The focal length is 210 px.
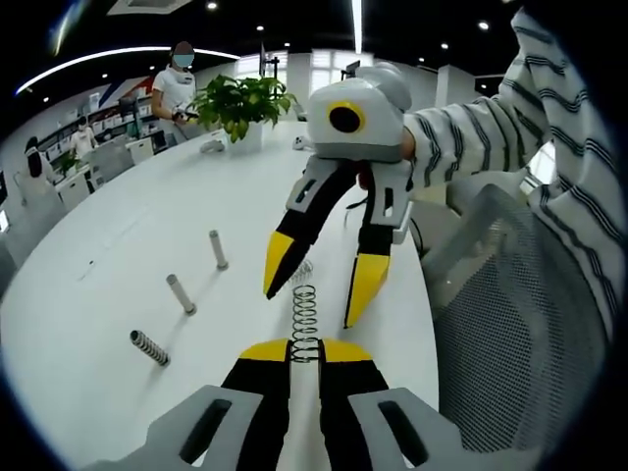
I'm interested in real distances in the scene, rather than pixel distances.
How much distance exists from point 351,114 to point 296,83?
568.1 cm

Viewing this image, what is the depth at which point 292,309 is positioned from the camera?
0.224 m

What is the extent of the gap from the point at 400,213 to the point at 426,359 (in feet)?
0.534

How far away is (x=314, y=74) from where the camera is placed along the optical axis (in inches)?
154.88

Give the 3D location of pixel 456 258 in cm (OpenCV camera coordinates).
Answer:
(21.4, 2.0, 24.7)

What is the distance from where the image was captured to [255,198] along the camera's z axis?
0.425m

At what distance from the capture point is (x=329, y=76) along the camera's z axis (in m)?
3.918

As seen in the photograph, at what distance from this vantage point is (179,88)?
899 millimetres

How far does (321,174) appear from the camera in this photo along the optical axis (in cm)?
17.0

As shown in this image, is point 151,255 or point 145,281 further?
point 151,255

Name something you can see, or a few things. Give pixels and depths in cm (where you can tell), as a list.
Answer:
- potted plant (240, 103): 55.4 cm
- mesh office chair (509, 294)
- person (176, 92): 89.8 cm

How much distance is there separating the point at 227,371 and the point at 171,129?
1555 millimetres

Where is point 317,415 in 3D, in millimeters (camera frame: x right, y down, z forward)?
(7, 148, 135)

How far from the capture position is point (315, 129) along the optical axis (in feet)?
0.481

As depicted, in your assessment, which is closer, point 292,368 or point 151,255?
point 292,368

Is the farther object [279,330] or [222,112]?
[222,112]

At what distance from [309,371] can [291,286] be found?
0.108m

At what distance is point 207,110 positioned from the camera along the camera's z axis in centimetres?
56.0
